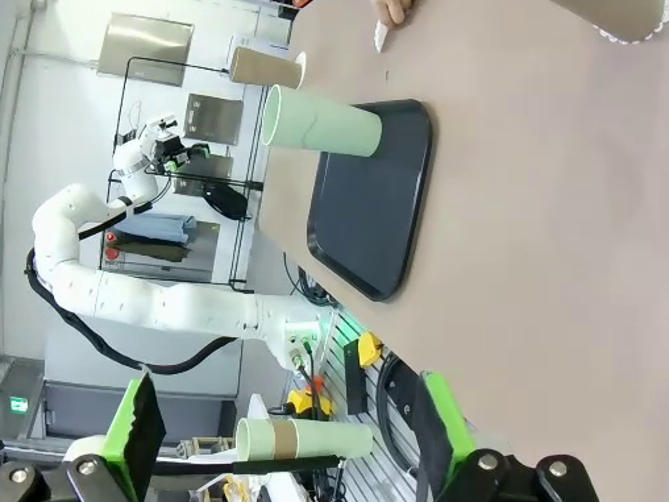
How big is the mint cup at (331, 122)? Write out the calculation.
Physical size ≈ 17.1 cm
Edges: (263, 114), (381, 128)
Size in the image = sqrt((381 - 263)^2 + (128 - 114)^2) = 119 px
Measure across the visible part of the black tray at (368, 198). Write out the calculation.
Physical size ≈ 26.4 cm
Edges: (349, 283), (388, 101)
Size in the image = sqrt((388 - 349)^2 + (283 - 101)^2) = 186 px
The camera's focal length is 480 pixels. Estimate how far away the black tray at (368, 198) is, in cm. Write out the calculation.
Depth = focal length * physical size / size in the image = 480 * 26.4 / 186 = 68.1 cm
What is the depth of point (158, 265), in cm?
444.4
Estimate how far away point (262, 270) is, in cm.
422.8
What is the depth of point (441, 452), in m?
0.11
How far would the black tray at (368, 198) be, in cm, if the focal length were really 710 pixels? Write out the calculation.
Depth = focal length * physical size / size in the image = 710 * 26.4 / 186 = 100.8 cm
